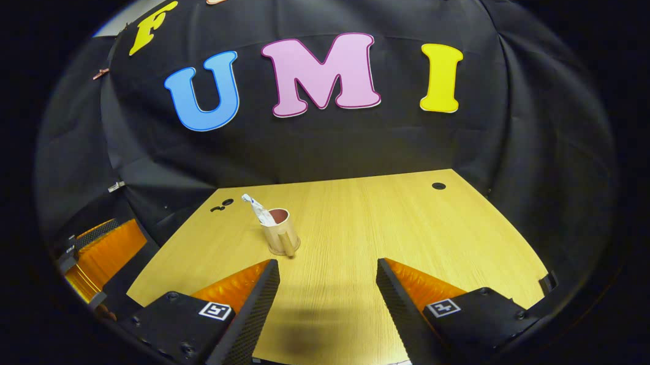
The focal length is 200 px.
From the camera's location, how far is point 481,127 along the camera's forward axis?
2.036 ft

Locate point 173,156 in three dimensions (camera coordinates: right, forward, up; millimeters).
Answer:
(-672, 681, 125)

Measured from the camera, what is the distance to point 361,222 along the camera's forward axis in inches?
21.31

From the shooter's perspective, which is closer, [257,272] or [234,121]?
[257,272]

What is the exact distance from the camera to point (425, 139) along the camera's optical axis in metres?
0.68

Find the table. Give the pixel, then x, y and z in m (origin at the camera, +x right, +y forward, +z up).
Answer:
(397, 227), at (0.193, 0.493, -0.138)

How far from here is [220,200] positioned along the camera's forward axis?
79.1cm

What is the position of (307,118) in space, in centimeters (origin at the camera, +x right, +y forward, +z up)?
(-5.7, 62.0, 24.1)

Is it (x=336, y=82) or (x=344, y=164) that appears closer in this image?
(x=336, y=82)

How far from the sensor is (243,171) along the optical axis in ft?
2.57

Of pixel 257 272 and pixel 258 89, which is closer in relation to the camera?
pixel 257 272

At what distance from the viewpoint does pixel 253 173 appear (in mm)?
791

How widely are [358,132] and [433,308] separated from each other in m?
0.66

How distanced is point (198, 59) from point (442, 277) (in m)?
0.98

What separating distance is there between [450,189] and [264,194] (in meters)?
0.72

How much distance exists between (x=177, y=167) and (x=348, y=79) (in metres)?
0.83

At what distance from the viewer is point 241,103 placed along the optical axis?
568 millimetres

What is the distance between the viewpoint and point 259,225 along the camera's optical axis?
1.955 ft
